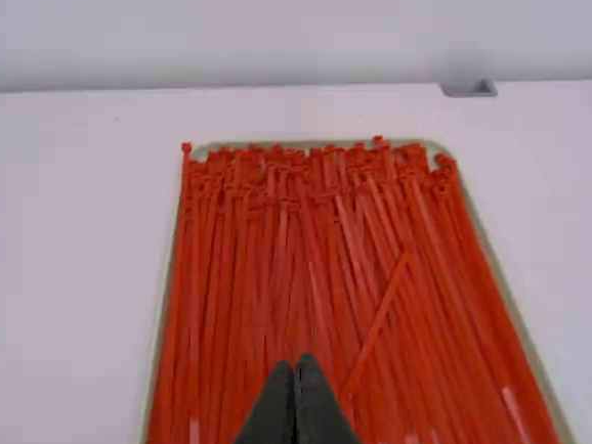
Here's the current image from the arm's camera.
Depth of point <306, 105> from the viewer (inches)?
18.2

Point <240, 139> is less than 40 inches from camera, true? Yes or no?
yes

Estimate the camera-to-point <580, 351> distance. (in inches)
11.2

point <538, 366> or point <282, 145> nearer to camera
point <538, 366>

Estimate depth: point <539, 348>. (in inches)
11.2

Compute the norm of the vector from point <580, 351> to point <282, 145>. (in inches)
11.9

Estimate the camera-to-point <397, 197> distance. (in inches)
14.0

